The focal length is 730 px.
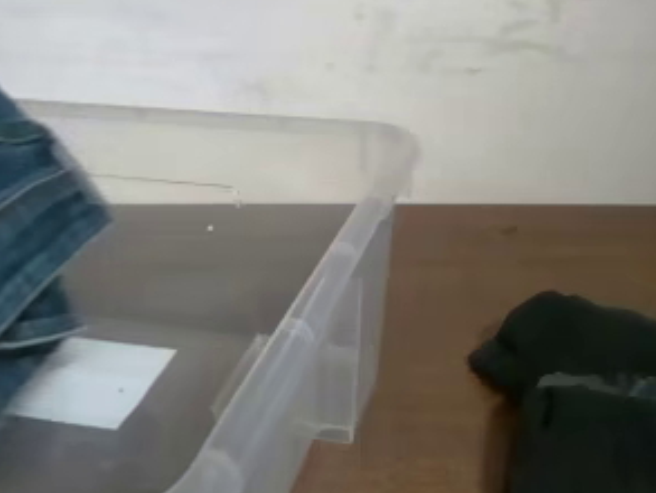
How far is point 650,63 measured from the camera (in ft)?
1.885

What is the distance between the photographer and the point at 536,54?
1.893 ft

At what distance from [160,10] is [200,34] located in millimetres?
35

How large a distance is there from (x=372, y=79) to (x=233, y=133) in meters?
0.249

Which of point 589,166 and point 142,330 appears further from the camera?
point 589,166

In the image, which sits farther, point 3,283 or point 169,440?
point 169,440

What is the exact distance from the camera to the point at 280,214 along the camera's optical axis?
387 mm

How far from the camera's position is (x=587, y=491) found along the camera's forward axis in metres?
0.293

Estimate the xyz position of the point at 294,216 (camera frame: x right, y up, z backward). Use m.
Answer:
(-0.017, 0.016, -0.386)

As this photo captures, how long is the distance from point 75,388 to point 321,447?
137 mm

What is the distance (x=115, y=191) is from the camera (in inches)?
15.59

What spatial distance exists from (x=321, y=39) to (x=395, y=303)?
0.751 ft

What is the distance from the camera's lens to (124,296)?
430 millimetres

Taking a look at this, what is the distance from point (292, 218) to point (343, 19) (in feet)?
0.816

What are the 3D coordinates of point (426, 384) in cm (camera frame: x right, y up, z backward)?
(5.6, -7.7, -40.1)

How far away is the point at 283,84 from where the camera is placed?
1.961 feet

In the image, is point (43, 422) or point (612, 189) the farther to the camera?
point (612, 189)

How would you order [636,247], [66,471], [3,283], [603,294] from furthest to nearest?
[636,247] > [603,294] > [66,471] > [3,283]

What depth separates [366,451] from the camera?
353mm

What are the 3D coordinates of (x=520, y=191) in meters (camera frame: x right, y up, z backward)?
(0.168, 0.047, -0.627)

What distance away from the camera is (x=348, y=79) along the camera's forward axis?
0.593 m

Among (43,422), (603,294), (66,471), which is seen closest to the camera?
(66,471)

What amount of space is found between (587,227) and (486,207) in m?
0.086
